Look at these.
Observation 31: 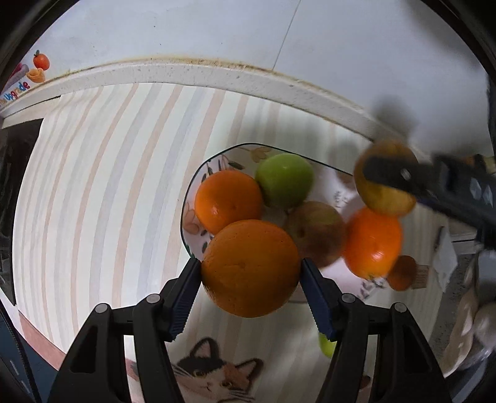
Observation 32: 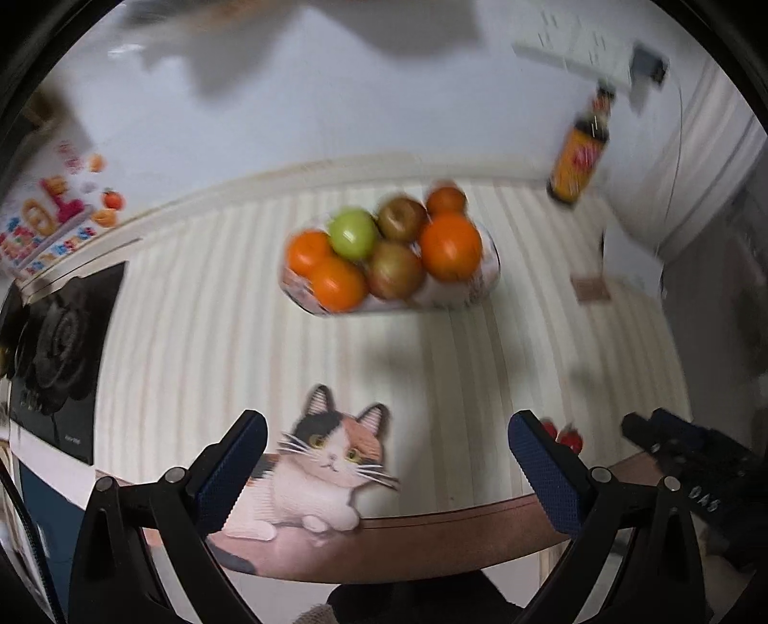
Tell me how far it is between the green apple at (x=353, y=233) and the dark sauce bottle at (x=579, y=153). About 37.4 cm
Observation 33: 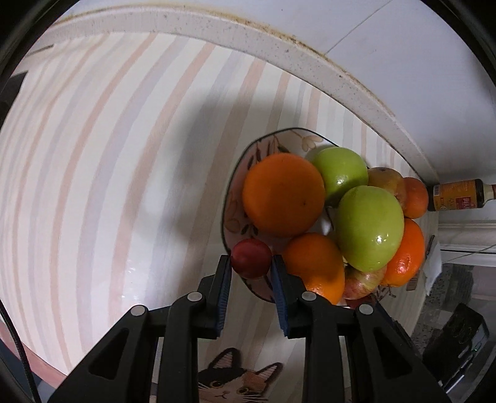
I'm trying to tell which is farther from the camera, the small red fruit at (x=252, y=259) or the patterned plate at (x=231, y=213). The patterned plate
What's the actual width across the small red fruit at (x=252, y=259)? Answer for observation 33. About 2.5 cm
